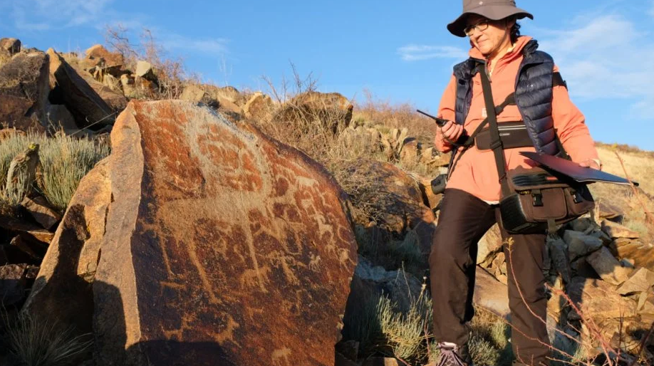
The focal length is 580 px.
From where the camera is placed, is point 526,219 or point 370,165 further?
point 370,165

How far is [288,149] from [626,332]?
5.20m

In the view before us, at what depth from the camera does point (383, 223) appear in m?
7.07

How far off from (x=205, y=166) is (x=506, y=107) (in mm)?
1752

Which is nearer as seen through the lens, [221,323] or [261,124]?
[221,323]

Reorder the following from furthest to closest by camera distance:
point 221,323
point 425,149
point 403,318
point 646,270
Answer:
point 425,149 > point 646,270 > point 403,318 > point 221,323

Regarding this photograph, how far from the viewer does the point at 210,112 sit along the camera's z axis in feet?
10.8

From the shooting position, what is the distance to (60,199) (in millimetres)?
4100

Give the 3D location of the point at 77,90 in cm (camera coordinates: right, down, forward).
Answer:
(-318, -117, 741)

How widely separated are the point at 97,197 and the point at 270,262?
3.42ft

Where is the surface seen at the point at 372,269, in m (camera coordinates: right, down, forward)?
(0.44, 0.83, 5.51)

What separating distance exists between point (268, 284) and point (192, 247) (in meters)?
0.44

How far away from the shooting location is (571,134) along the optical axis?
10.9 ft

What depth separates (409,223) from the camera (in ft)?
24.0

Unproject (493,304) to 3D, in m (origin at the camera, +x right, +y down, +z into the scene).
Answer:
(1.74, 1.27, 5.98)

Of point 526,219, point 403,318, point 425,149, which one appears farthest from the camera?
point 425,149

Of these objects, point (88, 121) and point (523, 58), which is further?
point (88, 121)

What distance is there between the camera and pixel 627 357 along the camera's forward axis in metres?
4.99

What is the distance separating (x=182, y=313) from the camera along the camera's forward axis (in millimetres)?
2503

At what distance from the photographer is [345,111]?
10142 millimetres

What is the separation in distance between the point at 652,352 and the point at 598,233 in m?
2.70

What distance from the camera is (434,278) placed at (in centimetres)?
324

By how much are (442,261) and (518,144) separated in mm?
812
